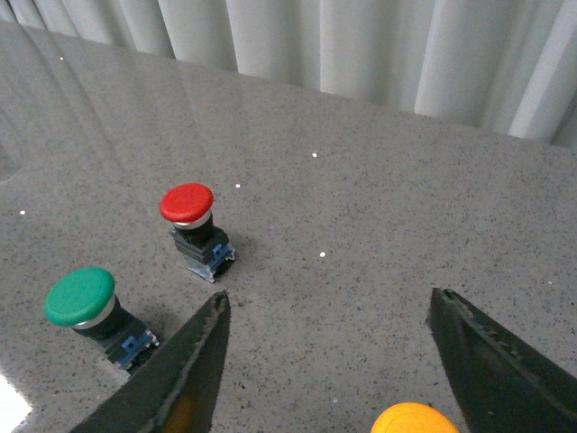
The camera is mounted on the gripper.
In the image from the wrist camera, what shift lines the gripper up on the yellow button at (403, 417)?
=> 39 mm right / 74 mm down
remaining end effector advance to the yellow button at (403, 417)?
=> 11 mm
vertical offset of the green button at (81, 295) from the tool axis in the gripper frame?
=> 69 mm down
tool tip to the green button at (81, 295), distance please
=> 165 mm
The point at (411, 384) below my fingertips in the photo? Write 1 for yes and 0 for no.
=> 1
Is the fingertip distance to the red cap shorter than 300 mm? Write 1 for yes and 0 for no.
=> 1
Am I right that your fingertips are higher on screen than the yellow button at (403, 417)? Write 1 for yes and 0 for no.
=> 1
